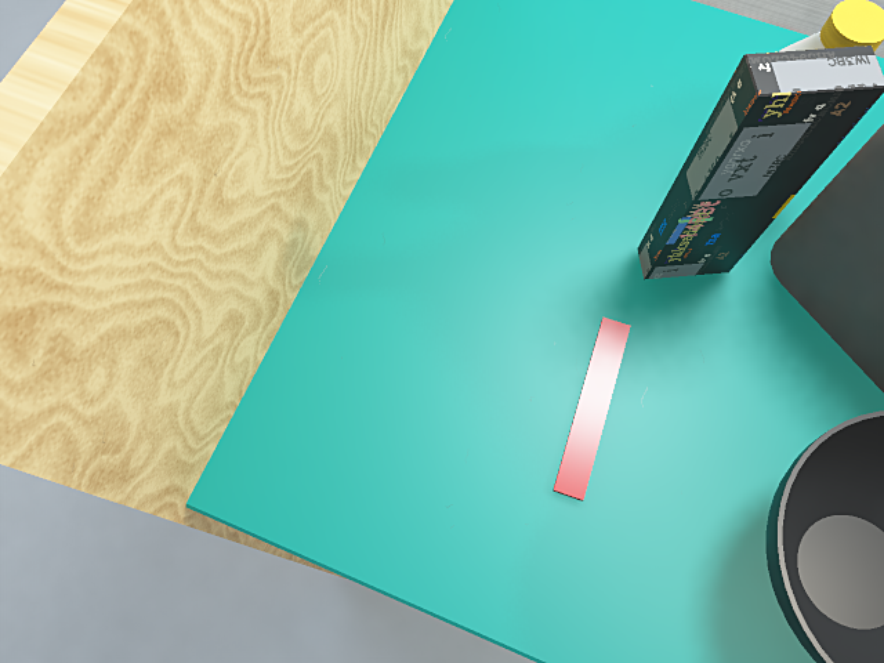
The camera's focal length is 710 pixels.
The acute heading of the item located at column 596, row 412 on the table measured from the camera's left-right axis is 71°.
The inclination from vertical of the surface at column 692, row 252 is 0°.
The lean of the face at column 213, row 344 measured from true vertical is 0°.
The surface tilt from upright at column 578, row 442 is 90°.
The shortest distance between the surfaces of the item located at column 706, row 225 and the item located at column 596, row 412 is 0.038 meters.
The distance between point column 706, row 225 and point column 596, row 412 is 0.130 meters.
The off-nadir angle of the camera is 21°.
